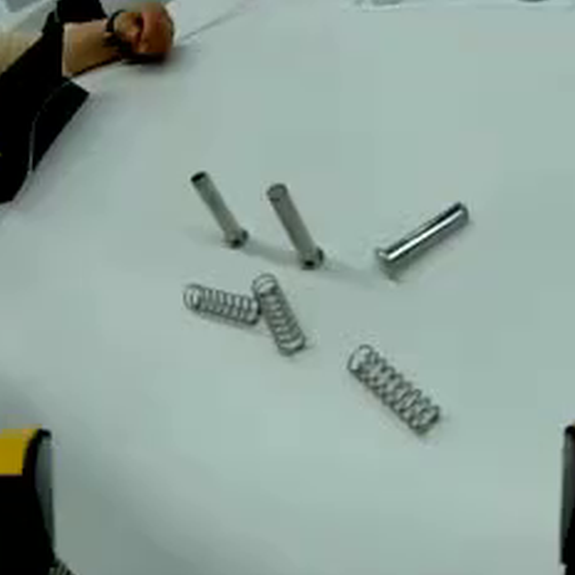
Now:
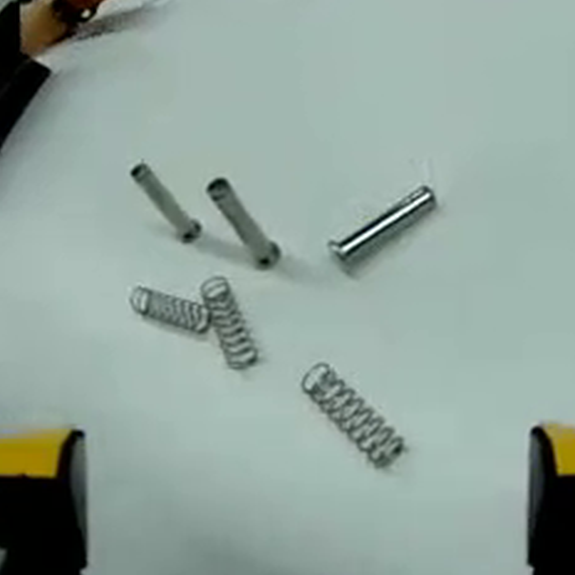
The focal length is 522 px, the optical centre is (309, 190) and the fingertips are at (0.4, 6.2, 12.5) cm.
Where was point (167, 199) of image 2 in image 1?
[220, 206]
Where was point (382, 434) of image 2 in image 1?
[421, 405]
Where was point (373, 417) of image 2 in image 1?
[412, 390]
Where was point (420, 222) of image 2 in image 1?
[455, 235]
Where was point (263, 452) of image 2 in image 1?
[312, 425]
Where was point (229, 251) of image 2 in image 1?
[276, 255]
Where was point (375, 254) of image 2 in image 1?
[416, 261]
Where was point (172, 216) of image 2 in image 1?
[223, 222]
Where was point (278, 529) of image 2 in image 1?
[325, 493]
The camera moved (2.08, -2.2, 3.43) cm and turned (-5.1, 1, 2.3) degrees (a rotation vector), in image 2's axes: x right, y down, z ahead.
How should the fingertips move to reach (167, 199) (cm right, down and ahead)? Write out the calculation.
Match in image 1: (220, 206)
Lens distortion: too large to triangulate
Depth by eye ≈ 29.1 cm
Right of the camera ≈ -8.1 cm
Down from the camera ≈ 0.5 cm
Offset = (right, down, depth) - fingertips = (-8.1, 0.5, 29.1) - (0.4, 6.2, 12.5) = (-8.5, -5.7, 16.6) cm
Between the fingers? no
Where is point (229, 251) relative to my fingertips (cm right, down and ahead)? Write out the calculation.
Match in image 1: (276, 255)
Lens distortion: small
Without the rotation = (276, 255) rotated by (5.1, -1, -2.3) degrees = (269, 210)
Disparity in y = 210 - 251 = -41 px
Pixels from centre = 210 - 190 = 20 px
Depth = (focal length × move down - pixels from centre × move ahead) / disparity = (522 × (-2.2) - 20 × 3.43) / (-41) = (-1148.4 - 68.6) / (-41) = -1217 / (-41) = 29.7 cm
Right of the camera = (x - centre x) × depth / focal length = (229 - 309) × 29.7 / 522 = -4.6 cm
Down from the camera = (y - centre y) × depth / focal length = (251 - 190) × 29.7 / 522 = 3.5 cm
Offset = (right, down, depth) - fingertips = (-4.6, 3.5, 29.7) - (0.4, 6.2, 12.5) = (-5.0, -2.7, 17.2) cm
Between the fingers? no
